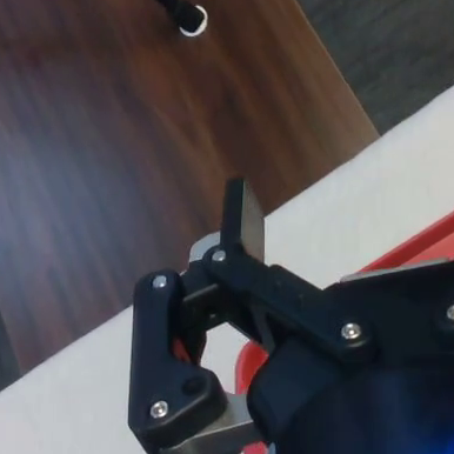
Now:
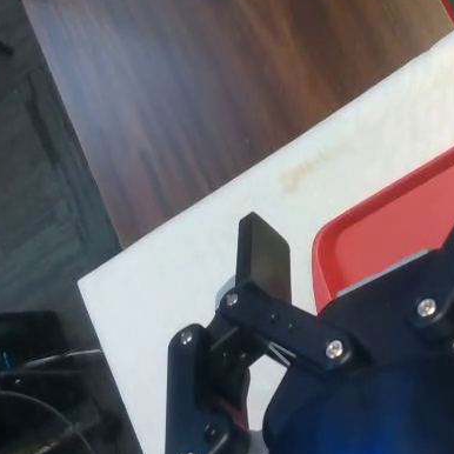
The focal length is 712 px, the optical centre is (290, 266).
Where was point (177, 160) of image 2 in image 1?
[89, 277]
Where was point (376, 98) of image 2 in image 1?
[302, 206]
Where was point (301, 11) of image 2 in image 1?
[223, 123]
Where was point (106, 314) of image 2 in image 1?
[0, 453]
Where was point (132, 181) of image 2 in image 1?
[38, 301]
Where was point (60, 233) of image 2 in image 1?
out of view
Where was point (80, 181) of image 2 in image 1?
out of view
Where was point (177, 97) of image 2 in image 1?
[91, 210]
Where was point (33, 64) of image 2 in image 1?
out of view
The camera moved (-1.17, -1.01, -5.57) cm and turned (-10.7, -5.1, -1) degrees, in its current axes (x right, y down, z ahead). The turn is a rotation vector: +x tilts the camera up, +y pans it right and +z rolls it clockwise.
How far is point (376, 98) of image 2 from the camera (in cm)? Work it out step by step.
Match in image 1: (302, 206)
Lens distortion: small
Without the rotation = (302, 206) rotated by (10.7, 5.1, 1) degrees = (370, 68)
Shift in y = 68 − 98 = -30 px
Pixels from centre = 68 − 266 = -198 px
Depth = (focal length × move down − pixels from centre × move ahead) ÷ shift = (712 × (-1.01) − (-198) × (-5.57)) ÷ (-30) = (-719.12 − 1102.86) ÷ (-30) = -1821.98 ÷ (-30) = 60.7 cm
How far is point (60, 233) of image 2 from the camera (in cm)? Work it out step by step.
Match in image 1: out of view, so can't triangulate
Depth by eye ≈ 179.1 cm
